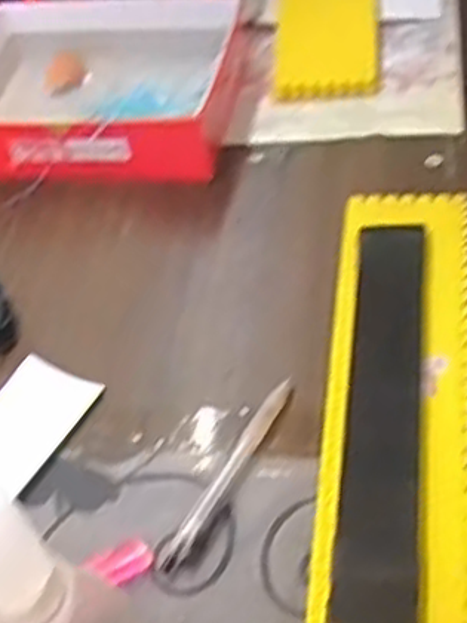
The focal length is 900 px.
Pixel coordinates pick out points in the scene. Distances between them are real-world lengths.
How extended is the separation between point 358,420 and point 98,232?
0.870 ft

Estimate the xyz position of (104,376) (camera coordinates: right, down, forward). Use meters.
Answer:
(-0.081, 0.041, 0.564)

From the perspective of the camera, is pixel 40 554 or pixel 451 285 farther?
pixel 451 285

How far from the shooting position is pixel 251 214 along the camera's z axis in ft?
2.152

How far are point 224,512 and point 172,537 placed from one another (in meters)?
0.033

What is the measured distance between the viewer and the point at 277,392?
0.530 meters

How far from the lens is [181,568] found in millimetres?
459

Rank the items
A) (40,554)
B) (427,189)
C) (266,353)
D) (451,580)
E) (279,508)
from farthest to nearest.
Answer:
(427,189) > (266,353) > (279,508) > (451,580) > (40,554)

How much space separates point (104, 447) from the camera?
1.724ft

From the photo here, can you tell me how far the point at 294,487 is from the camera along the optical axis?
19.14 inches

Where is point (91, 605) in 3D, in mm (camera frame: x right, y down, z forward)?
(-57, 117, 349)

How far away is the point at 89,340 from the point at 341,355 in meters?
0.167

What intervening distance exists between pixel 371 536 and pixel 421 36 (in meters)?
0.482

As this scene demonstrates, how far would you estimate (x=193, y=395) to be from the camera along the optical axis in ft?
1.771

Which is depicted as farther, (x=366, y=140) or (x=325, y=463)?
(x=366, y=140)

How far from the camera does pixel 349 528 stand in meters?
0.442

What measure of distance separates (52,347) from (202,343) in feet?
0.325

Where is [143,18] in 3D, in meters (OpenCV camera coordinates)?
(-0.075, -0.240, 0.776)

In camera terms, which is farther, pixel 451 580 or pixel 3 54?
pixel 3 54

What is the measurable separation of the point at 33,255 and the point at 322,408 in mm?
253

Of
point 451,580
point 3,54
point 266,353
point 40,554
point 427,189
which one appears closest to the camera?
point 40,554

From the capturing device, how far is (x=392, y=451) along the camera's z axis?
18.36 inches

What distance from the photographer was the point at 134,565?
1.494 feet
